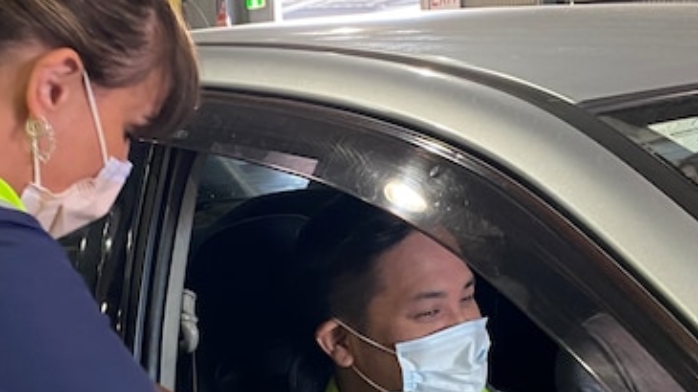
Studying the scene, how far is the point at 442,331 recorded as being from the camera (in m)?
1.60

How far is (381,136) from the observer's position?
1.17 m

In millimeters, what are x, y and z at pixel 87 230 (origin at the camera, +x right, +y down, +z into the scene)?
(-405, 53, 1764)

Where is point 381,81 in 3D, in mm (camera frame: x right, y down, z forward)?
(34, -121, 1227)

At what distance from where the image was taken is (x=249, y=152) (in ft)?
4.47

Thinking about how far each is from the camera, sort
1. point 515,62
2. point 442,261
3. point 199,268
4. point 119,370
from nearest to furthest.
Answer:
1. point 119,370
2. point 515,62
3. point 442,261
4. point 199,268

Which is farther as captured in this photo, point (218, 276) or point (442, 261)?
point (218, 276)

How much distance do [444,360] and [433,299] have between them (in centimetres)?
9

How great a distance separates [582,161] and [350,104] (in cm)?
30

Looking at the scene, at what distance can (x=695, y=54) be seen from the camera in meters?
1.28

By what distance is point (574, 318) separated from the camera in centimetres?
98

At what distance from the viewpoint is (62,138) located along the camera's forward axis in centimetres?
107

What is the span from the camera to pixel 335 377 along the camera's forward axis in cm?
170

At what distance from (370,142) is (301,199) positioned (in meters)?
0.86

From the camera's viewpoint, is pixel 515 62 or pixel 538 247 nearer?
pixel 538 247

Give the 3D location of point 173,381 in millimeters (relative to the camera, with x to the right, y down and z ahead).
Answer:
(-251, 265, 1623)

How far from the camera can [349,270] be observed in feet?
5.44

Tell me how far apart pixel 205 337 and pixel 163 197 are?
31 cm

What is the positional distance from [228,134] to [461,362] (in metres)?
0.48

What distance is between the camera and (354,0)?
515 inches

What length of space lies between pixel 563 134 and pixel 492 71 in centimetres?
17

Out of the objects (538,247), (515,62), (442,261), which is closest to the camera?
(538,247)
